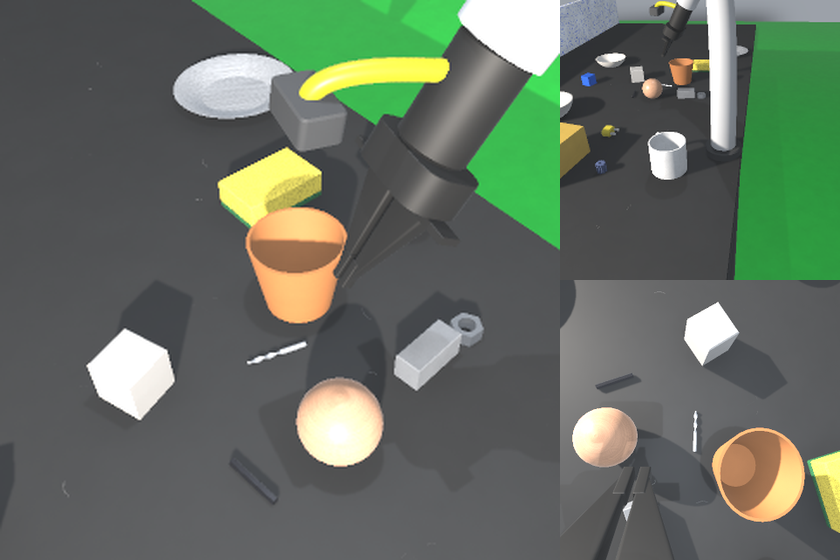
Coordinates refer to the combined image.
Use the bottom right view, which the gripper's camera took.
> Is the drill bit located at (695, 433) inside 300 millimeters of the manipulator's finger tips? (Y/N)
Y
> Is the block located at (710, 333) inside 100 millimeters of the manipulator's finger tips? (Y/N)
N
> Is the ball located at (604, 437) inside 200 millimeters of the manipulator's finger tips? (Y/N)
Y
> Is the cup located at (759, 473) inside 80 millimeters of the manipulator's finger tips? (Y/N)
N
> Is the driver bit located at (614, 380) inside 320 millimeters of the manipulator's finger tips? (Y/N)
Y
